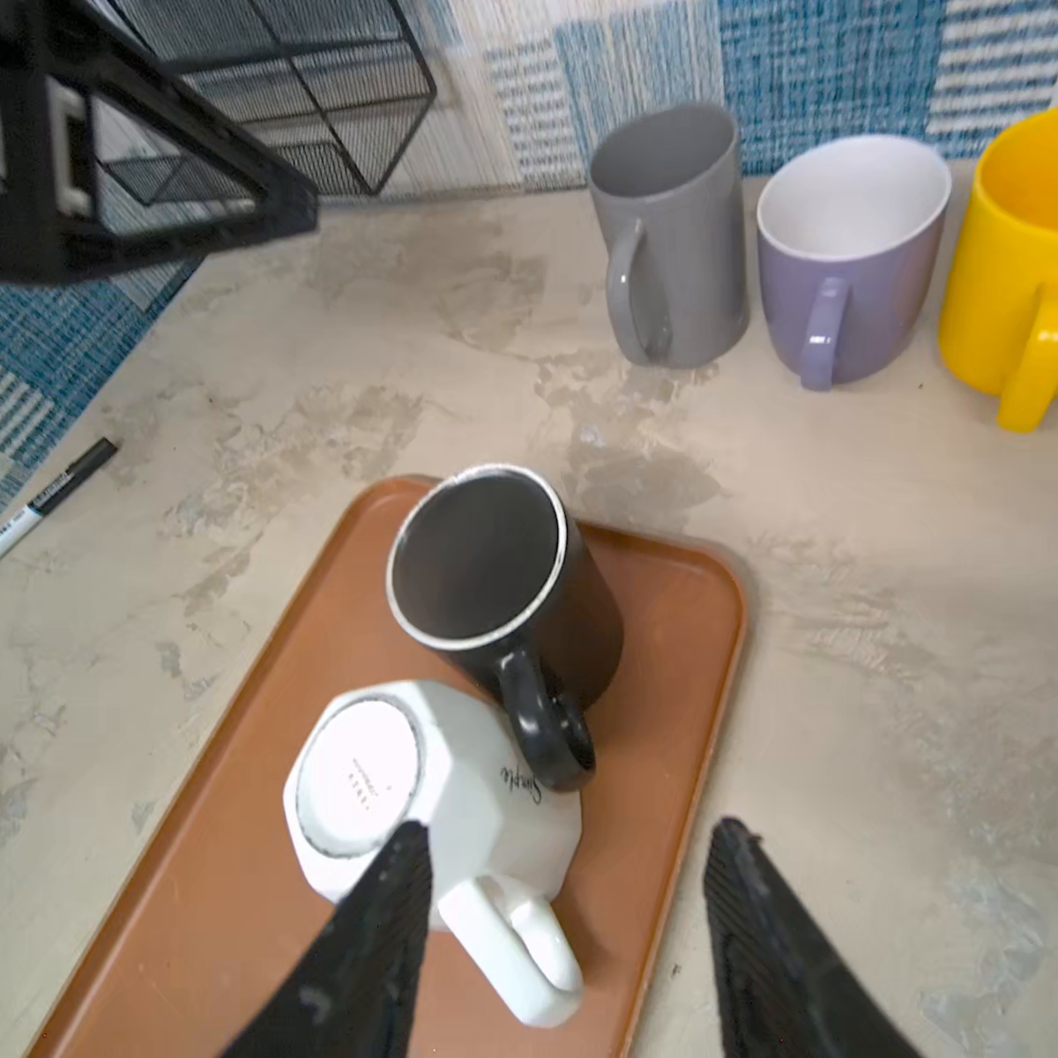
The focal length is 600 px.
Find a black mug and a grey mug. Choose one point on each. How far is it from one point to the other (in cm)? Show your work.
Black mug: at (499, 592), depth ≈ 22.7 cm
Grey mug: at (663, 167), depth ≈ 34.5 cm
Offset across the image ≈ 23.3 cm
Depth offset = 34.5 - 22.7 = 11.8 cm
Straight-line distance = √(offset across the image² + depth offset²) = √(23.3² + 11.8²) = 26.1 cm
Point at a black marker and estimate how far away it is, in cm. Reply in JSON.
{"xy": [81, 468], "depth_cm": 54.0}
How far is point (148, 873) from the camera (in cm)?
32.1
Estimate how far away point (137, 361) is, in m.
0.626
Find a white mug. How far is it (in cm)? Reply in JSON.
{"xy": [411, 751], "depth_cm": 18.9}
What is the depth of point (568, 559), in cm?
22.7
